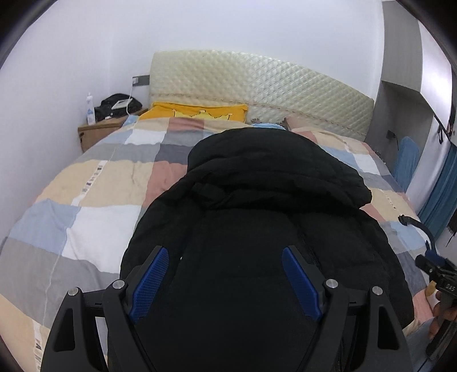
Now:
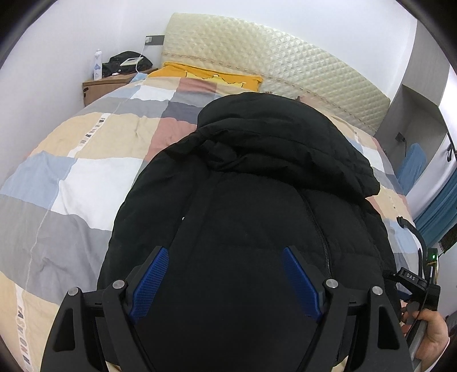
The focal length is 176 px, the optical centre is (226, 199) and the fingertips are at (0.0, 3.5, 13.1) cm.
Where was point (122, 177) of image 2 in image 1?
[124, 223]
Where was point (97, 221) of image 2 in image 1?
[106, 265]
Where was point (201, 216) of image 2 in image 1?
[197, 253]
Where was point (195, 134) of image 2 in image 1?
[184, 180]
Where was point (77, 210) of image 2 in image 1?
[86, 256]
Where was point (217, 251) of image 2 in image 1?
[213, 282]
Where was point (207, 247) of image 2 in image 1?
[204, 280]
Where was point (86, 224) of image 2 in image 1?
[96, 268]
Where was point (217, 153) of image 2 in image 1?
[207, 194]
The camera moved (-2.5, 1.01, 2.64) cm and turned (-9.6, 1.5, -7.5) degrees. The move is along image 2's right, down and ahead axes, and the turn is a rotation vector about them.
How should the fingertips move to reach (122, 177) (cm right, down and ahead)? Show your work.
In image 1: (124, 223)
Lens distortion: too large to triangulate
Estimated depth ≈ 28.6 cm
Right of the camera ≈ -19.5 cm
Down from the camera ≈ -4.1 cm
Offset = (right, down, depth) - fingertips = (-19.5, -4.1, 28.6) - (0.0, 3.5, 13.1) = (-19.5, -7.6, 15.5) cm
Between the fingers? no
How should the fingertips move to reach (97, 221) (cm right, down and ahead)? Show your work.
In image 1: (106, 265)
Lens distortion: too large to triangulate
Estimated depth ≈ 21.9 cm
Right of the camera ≈ -20.0 cm
Down from the camera ≈ 3.4 cm
Offset = (right, down, depth) - fingertips = (-20.0, 3.4, 21.9) - (0.0, 3.5, 13.1) = (-20.0, -0.1, 8.8) cm
Between the fingers? no
